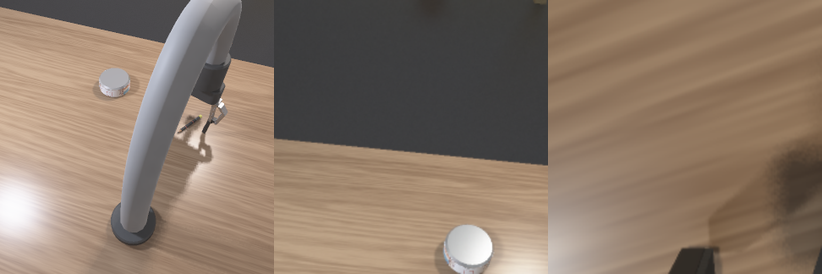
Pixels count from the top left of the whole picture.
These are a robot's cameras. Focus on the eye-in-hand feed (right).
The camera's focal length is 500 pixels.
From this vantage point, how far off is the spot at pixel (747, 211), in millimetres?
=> Approximately 140 millimetres.
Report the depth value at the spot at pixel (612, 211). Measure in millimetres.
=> Approximately 149 millimetres.
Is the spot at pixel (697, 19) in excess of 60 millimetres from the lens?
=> Yes.
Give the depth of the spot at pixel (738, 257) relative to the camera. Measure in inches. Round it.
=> Approximately 6 inches.
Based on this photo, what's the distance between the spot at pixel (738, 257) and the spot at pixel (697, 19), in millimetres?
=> Approximately 68 millimetres.
